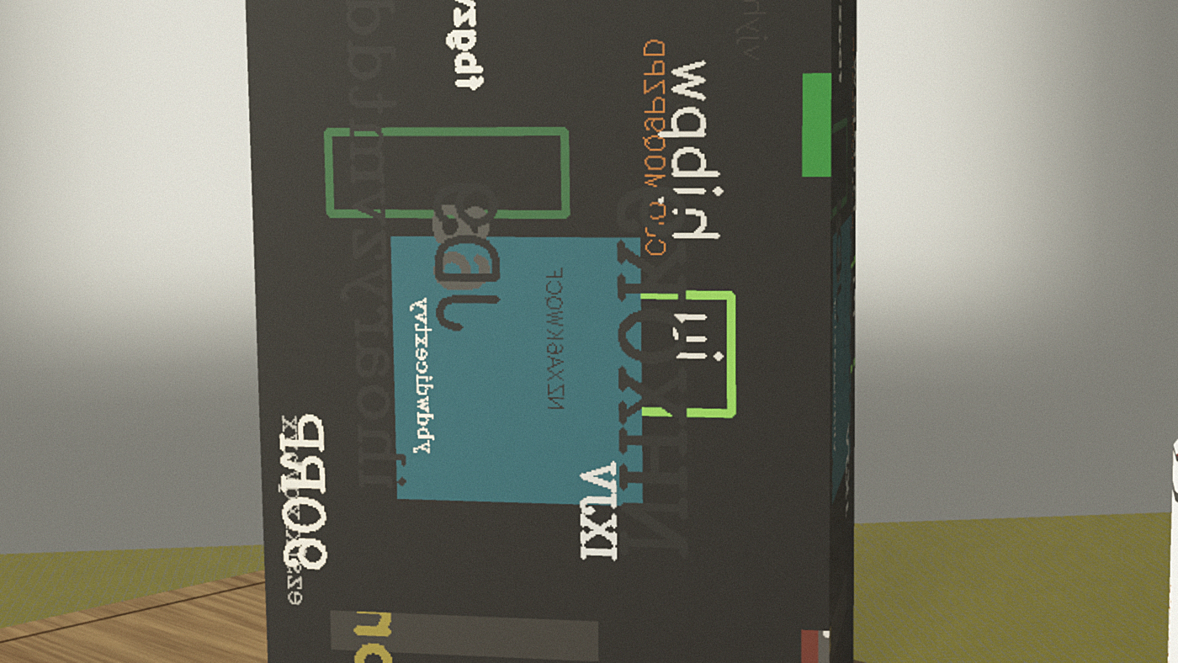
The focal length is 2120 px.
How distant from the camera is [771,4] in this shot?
0.36 m

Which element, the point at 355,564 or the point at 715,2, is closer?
the point at 715,2

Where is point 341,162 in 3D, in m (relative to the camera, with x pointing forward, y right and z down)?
(0.378, -0.044, -0.030)

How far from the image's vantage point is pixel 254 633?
1.646 feet

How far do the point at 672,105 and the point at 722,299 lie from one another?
0.04 metres

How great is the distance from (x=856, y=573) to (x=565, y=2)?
14.415 ft

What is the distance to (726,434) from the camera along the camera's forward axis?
37.1cm

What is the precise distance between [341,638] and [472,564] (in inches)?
1.15

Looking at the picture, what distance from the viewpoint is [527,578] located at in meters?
0.38

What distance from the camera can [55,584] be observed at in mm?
4669

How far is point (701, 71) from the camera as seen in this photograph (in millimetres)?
363

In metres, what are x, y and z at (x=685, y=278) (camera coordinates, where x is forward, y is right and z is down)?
(0.369, 0.017, -0.009)

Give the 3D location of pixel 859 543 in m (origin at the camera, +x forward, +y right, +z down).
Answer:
(4.956, 0.631, 0.494)

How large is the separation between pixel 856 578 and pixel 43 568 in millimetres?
1830

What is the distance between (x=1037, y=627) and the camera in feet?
13.91

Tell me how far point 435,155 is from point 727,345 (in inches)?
2.41

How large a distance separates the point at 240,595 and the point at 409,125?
20.0cm

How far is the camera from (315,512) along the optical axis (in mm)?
388

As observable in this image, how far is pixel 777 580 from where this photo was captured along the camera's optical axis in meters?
0.37
